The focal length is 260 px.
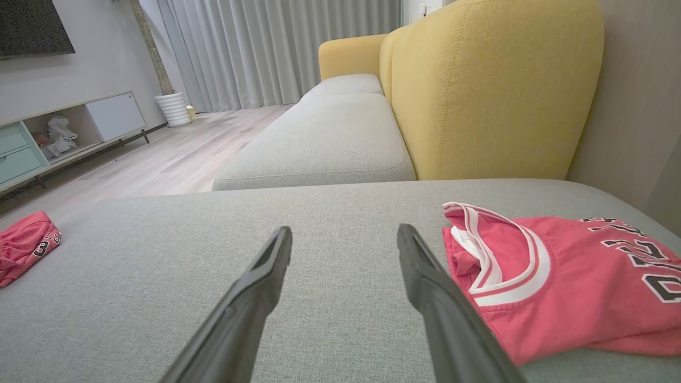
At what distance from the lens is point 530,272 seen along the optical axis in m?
0.232

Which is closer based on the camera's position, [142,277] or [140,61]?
[142,277]

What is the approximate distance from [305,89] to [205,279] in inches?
149.06

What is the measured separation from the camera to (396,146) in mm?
754

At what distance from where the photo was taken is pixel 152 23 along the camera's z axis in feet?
10.089

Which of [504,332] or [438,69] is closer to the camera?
[504,332]

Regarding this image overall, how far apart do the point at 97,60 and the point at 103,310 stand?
3.377m

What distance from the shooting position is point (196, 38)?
3.383 m

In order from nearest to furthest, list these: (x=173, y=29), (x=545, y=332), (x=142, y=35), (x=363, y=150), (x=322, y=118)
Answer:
1. (x=545, y=332)
2. (x=363, y=150)
3. (x=322, y=118)
4. (x=142, y=35)
5. (x=173, y=29)

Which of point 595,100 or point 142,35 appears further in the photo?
point 142,35

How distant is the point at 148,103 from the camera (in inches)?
118.10

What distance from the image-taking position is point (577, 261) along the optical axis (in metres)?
0.237

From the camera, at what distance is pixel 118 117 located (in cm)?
227.6

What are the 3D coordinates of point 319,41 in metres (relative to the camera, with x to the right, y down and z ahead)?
(-0.272, -2.198, 3.311)

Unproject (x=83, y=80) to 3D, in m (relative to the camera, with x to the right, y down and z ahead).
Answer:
(-2.368, -1.221, 2.288)

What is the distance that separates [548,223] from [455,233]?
10.9 cm

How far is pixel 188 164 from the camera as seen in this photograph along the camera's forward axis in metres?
1.906

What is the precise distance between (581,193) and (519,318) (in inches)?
13.34

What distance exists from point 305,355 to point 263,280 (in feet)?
0.577

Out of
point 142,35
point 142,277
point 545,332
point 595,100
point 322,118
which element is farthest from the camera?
point 142,35

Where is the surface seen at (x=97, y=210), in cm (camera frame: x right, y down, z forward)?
(-51.9, -0.6, 54.2)

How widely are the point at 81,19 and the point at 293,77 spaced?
2.179 meters

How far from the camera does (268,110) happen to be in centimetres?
345.1
